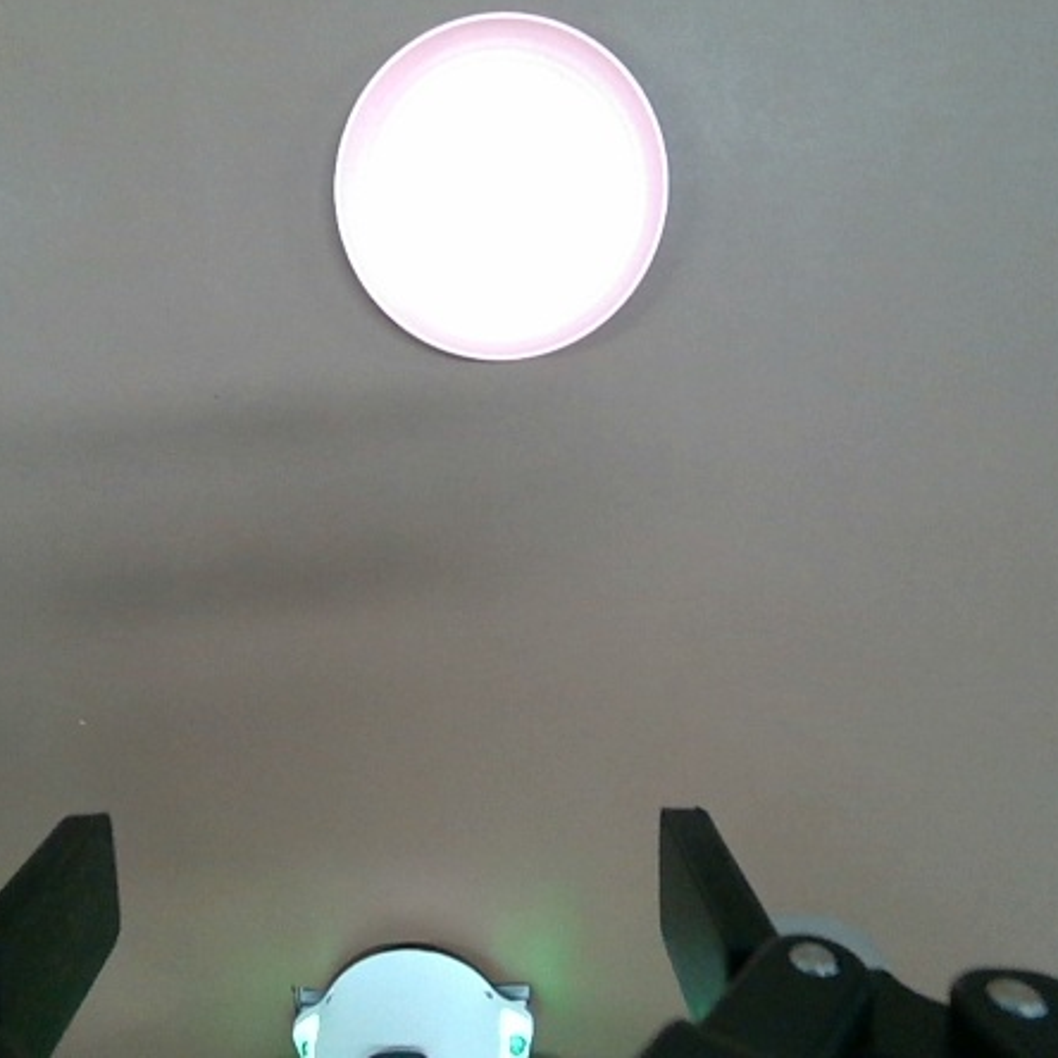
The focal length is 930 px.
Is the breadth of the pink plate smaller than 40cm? Yes.
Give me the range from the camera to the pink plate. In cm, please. 55.3
